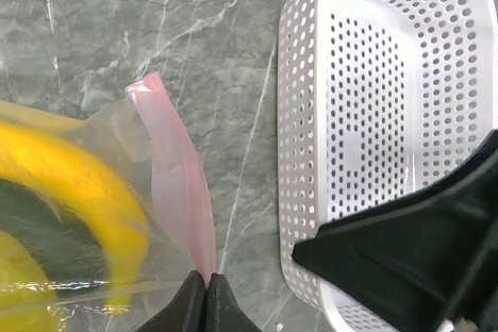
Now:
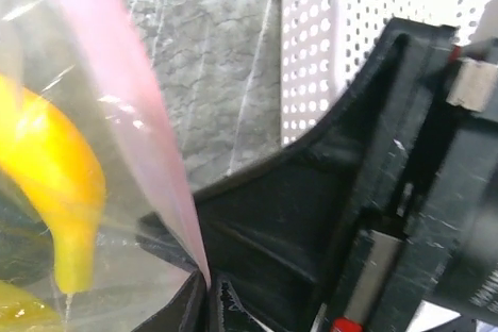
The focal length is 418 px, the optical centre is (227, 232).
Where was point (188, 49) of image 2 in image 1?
[203, 107]
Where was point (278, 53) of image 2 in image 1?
[275, 113]
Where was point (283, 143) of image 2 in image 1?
[280, 184]
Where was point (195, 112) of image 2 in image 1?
[207, 156]
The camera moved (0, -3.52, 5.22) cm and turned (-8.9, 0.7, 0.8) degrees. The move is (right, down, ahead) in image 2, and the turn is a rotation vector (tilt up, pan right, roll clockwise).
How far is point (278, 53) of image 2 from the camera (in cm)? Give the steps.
Match in image 1: (275, 113)
Lens distortion: small
Without the rotation = (275, 113) rotated by (8.9, -0.7, -0.8) degrees = (270, 38)
Parallax in y = 38 - 53 = -15 px
Pixels from centre = 38 - 232 = -194 px
Depth = (focal length * move down - pixels from centre * move ahead) / parallax = (418 * (-3.52) - (-194) * 5.22) / (-15) = (-1471.36 - (-1012.68)) / (-15) = -458.68 / (-15) = 30.6 cm
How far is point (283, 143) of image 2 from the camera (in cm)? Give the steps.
Match in image 1: (280, 184)
Lens distortion: small
Without the rotation = (280, 184) rotated by (8.9, -0.7, -0.8) degrees = (275, 116)
Parallax in y = 116 - 143 = -27 px
Pixels from centre = 116 - 232 = -116 px
Depth = (focal length * move down - pixels from centre * move ahead) / parallax = (418 * (-3.52) - (-116) * 5.22) / (-27) = (-1471.36 - (-605.52)) / (-27) = -865.84 / (-27) = 32.1 cm
